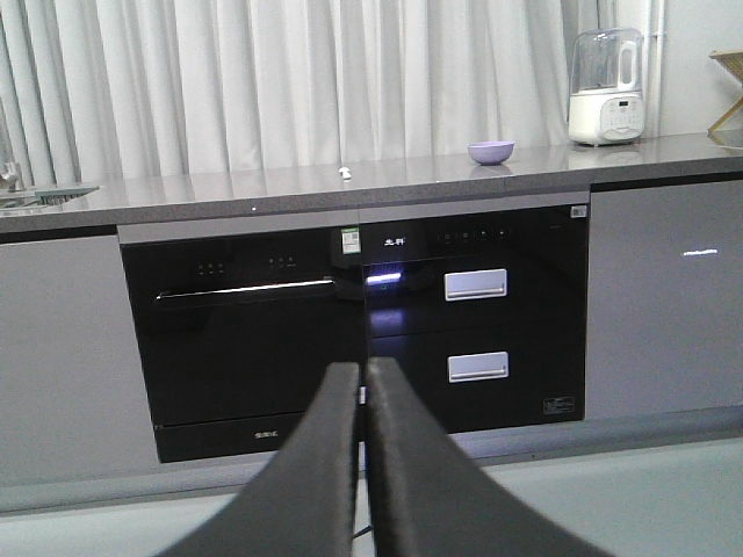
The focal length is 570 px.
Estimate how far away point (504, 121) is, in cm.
204.0
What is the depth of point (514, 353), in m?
1.559
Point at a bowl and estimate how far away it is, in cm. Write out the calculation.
Pixel: (485, 151)
Opposite edges: (469, 152), (511, 152)
Size in pixels = 511 - 469 = 42 px
Real size: about 11.4 cm
Depth = focal length * real size / size in pixels = 570 * 11.4 / 42 = 154.7 cm
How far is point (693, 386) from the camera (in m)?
1.621
